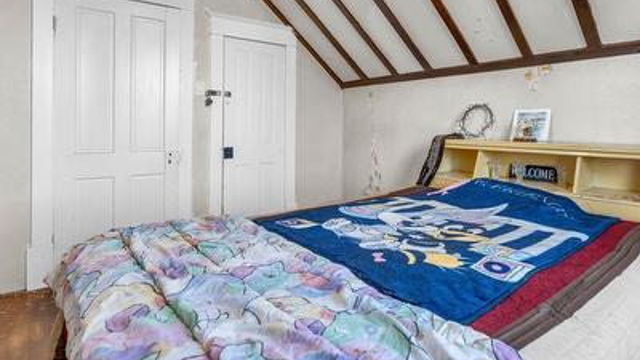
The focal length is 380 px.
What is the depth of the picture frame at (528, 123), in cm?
267.8
